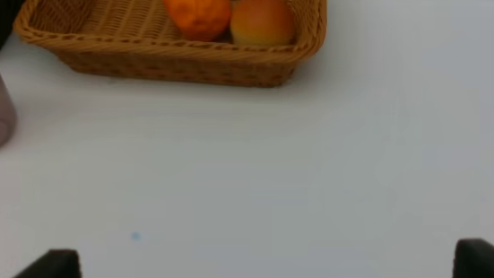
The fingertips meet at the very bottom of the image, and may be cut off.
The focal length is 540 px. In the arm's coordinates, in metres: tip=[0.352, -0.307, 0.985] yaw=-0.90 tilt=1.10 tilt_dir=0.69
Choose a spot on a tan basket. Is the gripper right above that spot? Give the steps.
Tan basket: pixel (178, 65)
Going straight down, the gripper lands: below the picture
Error right in the picture: about -0.078 m
Error up in the picture: about 0.331 m
Picture right, in the arm's axes = (cos(yaw), sin(yaw)) = (cos(-0.90), sin(-0.90)) = (0.622, -0.783)
Picture up, in the arm's axes = (-sin(yaw), cos(yaw)) = (0.783, 0.622)
Move = error right * picture right + error up * picture up = -0.078 * (0.622, -0.783) + 0.331 * (0.783, 0.622) = (0.211, 0.267) m
Goal = tip + move = (0.352, -0.307) + (0.211, 0.267) = (0.563, -0.040) m
Length of the move = sqrt(0.211^2 + 0.267^2) = 0.340 m
Lined up (within 0.02 m)? 0.340 >= 0.02, so no
